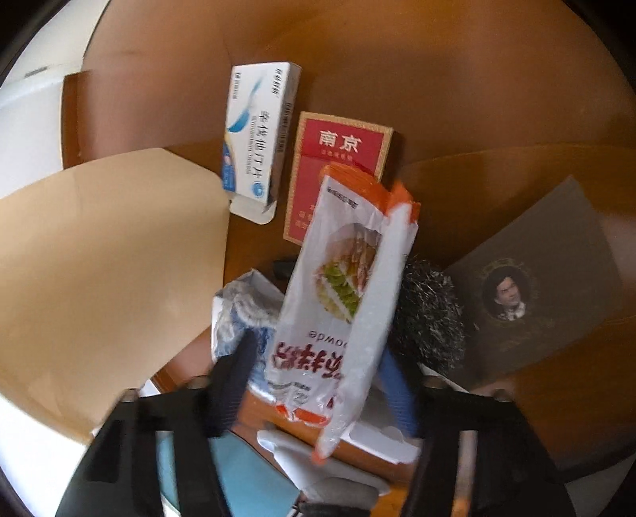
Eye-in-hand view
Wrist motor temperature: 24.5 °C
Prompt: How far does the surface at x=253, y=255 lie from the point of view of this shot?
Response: 25.0 centimeters

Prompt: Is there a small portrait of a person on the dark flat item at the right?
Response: Yes, a small portrait is printed on it.

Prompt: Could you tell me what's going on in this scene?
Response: A dark two-fingered gripper reaches in over a brown wooden surface cluttered with assorted items. Between its fingers is a long plastic food packet with orange ends, and around it are small boxes, a tangled wiry scrubber, a dark flat item and a large tan sheet.

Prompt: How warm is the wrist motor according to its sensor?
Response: 24.5 °C

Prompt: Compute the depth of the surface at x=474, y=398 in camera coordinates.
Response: 6.4 centimeters

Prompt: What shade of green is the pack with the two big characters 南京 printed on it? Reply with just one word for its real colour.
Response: Red

